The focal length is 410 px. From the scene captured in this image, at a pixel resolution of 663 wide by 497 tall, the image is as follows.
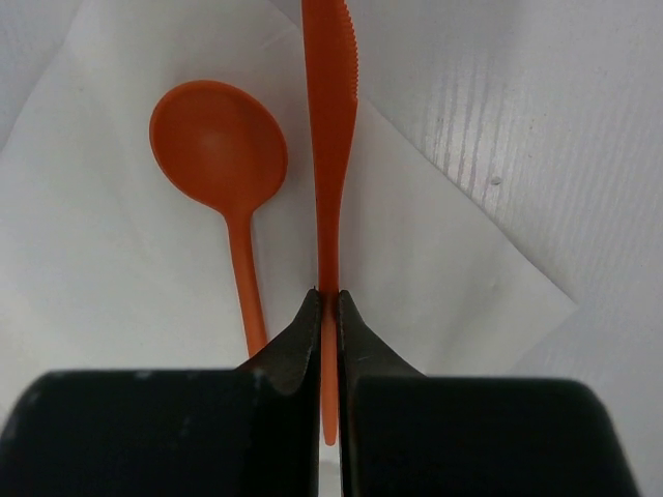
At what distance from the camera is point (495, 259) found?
0.153 m

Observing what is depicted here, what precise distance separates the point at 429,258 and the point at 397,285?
16mm

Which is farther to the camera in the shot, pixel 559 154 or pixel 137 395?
pixel 559 154

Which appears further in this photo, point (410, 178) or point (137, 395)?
point (410, 178)

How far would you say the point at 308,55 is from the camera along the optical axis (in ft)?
0.384

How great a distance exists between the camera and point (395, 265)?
0.156m

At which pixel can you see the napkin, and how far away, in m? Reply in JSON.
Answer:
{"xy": [104, 269], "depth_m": 0.163}

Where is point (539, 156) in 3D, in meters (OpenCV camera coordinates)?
(0.067, -0.029, 0.138)

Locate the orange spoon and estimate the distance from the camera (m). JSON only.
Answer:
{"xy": [220, 145], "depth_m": 0.128}

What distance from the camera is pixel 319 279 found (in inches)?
5.88

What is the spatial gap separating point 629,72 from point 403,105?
0.069 m

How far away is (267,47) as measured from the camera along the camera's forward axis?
0.127 metres

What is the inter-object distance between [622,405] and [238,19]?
221 millimetres

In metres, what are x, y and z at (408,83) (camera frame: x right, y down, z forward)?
(0.022, -0.051, 0.130)

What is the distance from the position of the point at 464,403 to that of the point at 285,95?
0.118 m

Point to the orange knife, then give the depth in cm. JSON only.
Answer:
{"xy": [332, 155], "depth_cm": 12.8}

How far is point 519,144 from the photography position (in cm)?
13.6

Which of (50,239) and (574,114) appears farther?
(50,239)

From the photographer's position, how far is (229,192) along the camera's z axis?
0.445 feet

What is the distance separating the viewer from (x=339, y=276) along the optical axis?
160 mm
